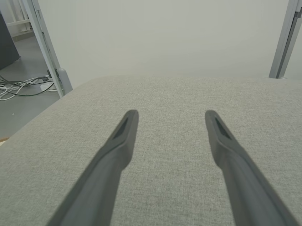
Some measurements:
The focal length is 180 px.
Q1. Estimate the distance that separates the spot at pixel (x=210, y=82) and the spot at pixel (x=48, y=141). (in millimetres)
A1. Around 335 millimetres, point to point.

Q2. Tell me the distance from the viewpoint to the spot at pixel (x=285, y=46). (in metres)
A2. Estimated at 0.587 metres.

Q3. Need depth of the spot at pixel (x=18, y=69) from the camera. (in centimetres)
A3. Approximately 176.6 centimetres.

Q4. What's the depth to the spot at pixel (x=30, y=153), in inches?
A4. It's roughly 10.9 inches from the lens.

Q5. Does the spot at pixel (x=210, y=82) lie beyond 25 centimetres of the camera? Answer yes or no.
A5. Yes.

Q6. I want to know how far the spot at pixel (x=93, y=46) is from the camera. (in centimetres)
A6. Depth: 83.3 centimetres.

